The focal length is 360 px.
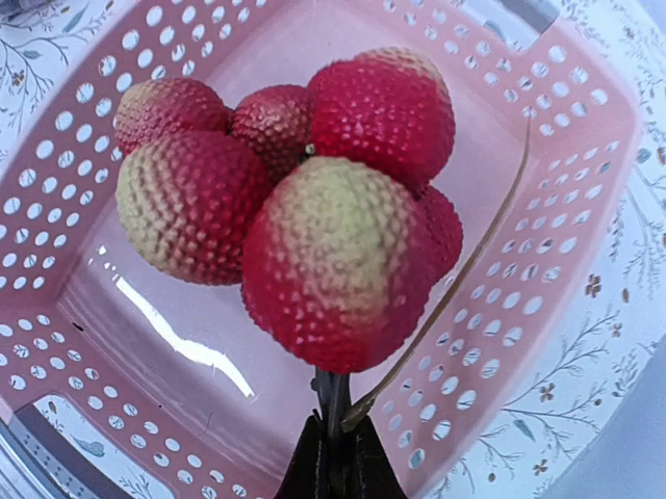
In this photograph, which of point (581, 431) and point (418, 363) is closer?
point (418, 363)

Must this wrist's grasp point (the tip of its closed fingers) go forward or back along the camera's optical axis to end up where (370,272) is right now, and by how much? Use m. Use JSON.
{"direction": "back", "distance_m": 0.035}

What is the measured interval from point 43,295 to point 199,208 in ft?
0.576

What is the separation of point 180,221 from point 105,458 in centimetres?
22.1

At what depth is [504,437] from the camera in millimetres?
191

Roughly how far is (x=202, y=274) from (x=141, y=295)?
0.135 metres

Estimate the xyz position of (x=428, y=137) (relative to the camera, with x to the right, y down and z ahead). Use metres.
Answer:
(0.020, -0.023, 0.071)

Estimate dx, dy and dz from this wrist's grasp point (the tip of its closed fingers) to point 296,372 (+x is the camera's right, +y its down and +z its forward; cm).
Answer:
(-2.2, 1.5, 8.8)

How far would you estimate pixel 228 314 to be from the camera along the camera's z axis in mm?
180

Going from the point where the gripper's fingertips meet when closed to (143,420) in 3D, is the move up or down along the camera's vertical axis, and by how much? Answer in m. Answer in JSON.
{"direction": "down", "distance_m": 0.040}

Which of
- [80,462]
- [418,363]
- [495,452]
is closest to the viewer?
[80,462]

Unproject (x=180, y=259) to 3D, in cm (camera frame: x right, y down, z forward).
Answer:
(-3.1, 0.3, 6.7)

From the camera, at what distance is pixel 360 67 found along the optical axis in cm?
7.0

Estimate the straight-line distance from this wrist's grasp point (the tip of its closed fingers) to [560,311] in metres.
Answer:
0.084

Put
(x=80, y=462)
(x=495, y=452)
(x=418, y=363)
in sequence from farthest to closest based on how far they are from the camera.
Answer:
(x=495, y=452) → (x=418, y=363) → (x=80, y=462)

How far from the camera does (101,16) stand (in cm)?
18.5

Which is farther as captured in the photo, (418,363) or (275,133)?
(418,363)

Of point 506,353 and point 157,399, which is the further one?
point 157,399

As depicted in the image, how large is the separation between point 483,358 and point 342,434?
68mm

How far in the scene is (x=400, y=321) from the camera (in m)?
0.063

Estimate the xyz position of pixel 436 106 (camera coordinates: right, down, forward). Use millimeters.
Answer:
(22, -31, 72)

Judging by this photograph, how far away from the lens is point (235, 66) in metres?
0.189

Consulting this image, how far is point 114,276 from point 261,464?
137 mm

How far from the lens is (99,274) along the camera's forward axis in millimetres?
176

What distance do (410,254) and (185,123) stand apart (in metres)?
0.060

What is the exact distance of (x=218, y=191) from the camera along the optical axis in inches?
2.56

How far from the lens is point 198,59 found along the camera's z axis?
168 millimetres
